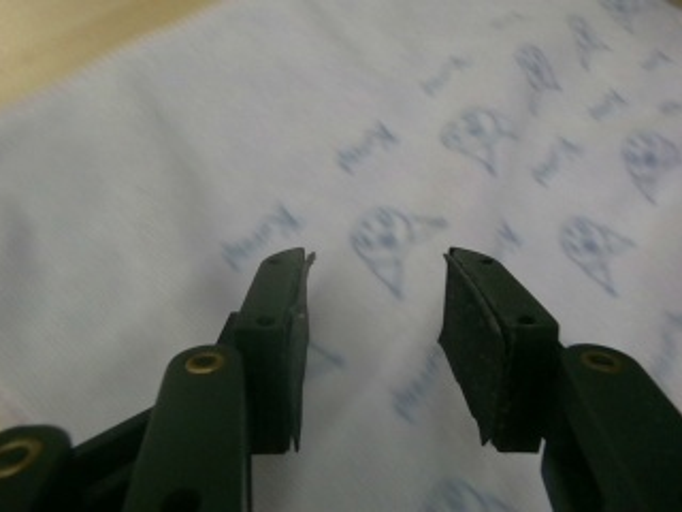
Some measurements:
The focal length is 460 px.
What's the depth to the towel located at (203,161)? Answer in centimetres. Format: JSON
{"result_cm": 14.7}
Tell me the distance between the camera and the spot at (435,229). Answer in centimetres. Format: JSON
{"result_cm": 15.6}
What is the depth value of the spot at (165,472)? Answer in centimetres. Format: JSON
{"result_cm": 4.8}
